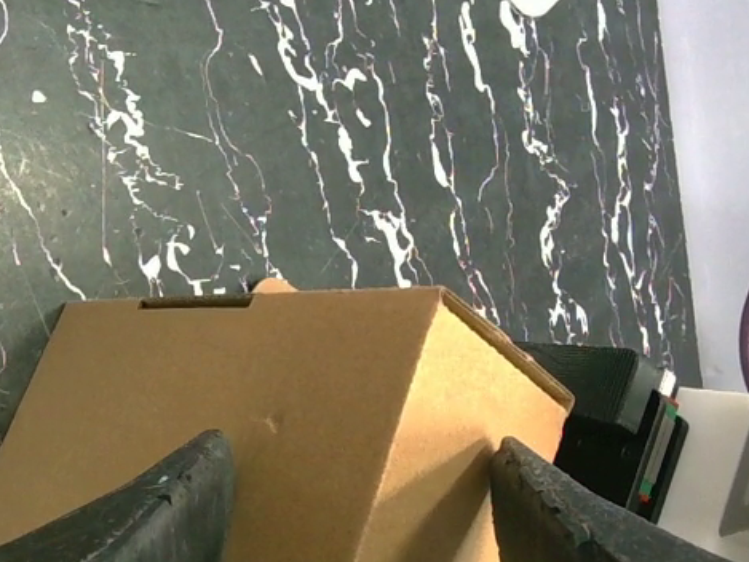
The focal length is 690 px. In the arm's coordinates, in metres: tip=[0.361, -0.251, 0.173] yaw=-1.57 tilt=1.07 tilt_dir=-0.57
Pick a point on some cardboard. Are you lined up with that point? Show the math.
Cardboard: at (363, 387)
Where the gripper would land if lowered straight down: (356, 443)
Offset right in the picture ≈ -0.008 m
Offset up in the picture ≈ 0.014 m
Picture right, in the arm's axes = (cos(yaw), sin(yaw)) = (cos(-1.57), sin(-1.57)) = (0.001, -1.000)
Picture up, in the arm's axes = (-sin(yaw), cos(yaw)) = (1.000, 0.001)
Move = offset right × picture right + offset up × picture up = -0.008 × (0.001, -1.000) + 0.014 × (1.000, 0.001) = (0.014, 0.008) m
New position = tip + move = (0.361, -0.251) + (0.014, 0.008) = (0.375, -0.243) m
Length of the move = √(0.014² + 0.008²) = 0.016 m
Lined up (within 0.02 m)? 0.016 < 0.02, so yes
